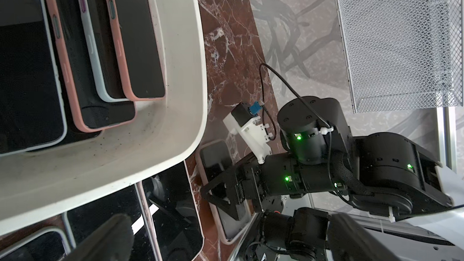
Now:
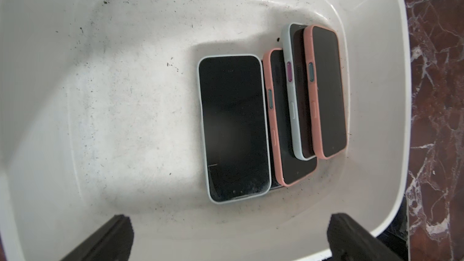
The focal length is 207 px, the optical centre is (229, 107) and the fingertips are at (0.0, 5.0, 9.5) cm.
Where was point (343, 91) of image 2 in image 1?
[157, 46]
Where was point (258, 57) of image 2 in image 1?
out of view
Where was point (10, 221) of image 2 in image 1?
out of view
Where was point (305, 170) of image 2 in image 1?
[119, 119]
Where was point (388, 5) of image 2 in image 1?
out of view
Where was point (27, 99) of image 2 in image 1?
out of view
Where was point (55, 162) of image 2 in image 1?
out of view
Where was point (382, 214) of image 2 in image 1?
[190, 141]
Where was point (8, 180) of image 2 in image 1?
out of view
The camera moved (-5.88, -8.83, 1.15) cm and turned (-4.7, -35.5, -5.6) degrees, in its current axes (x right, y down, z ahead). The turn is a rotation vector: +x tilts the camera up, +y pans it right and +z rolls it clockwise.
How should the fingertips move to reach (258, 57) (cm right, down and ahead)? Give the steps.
Same point in image 1: out of view, so can't triangulate
Depth by eye ≈ 23.1 cm
Right of the camera ≈ 3.2 cm
Down from the camera ≈ -5.3 cm
From the fingertips = (right, down, depth) - fingertips = (3.2, -5.3, 23.1) - (0.0, 5.0, 9.5) = (3.2, -10.3, 13.6) cm
Is that point where the fingertips would close? no
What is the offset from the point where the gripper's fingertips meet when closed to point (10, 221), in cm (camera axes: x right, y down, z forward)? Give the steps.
Same point in image 1: out of view, so can't triangulate
Depth by eye ≈ 12.8 cm
Right of the camera ≈ -13.6 cm
Down from the camera ≈ 6.6 cm
From the fingertips = (right, down, depth) - fingertips = (-13.6, 6.6, 12.8) - (0.0, 5.0, 9.5) = (-13.6, 1.6, 3.3) cm
Is that point where the fingertips would close? no
